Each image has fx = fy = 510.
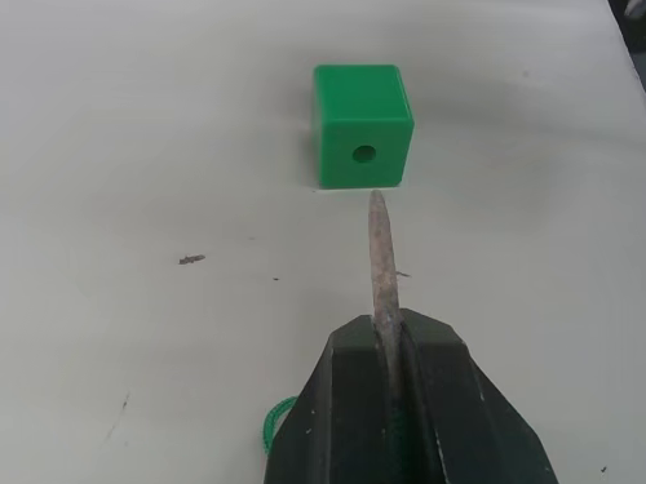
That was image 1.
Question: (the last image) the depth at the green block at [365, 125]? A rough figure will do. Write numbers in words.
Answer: fifteen centimetres

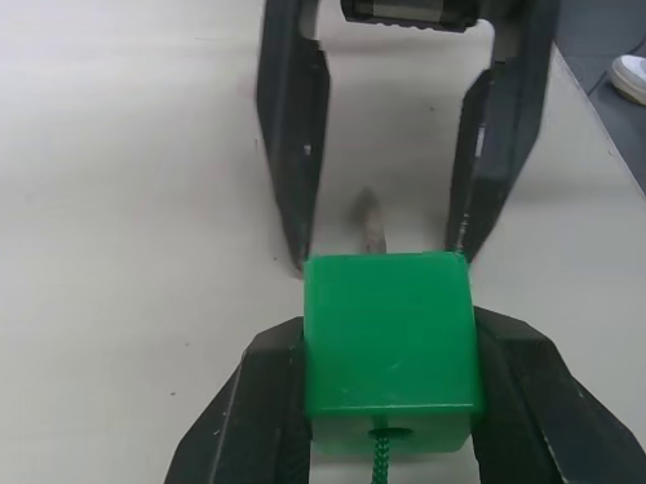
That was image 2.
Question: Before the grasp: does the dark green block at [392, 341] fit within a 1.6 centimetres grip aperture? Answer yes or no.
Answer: no

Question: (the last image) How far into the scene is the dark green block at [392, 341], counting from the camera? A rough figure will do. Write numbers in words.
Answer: eight centimetres

